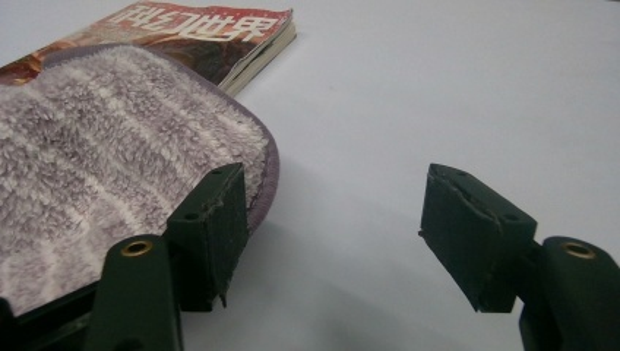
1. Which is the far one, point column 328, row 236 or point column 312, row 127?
point column 312, row 127
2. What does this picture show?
A dark two-fingered gripper is open over a white surface, with a fluffy striped grey cloth on the left and a thick magazine or book with a red and brown cover behind it.
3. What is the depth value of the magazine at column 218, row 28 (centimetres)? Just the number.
26.6
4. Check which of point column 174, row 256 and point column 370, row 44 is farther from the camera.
point column 370, row 44
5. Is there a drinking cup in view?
No, there is no drinking cup in view.
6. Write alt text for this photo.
Open gripper jaws near a fuzzy cloth and a printed publication on a white surface.
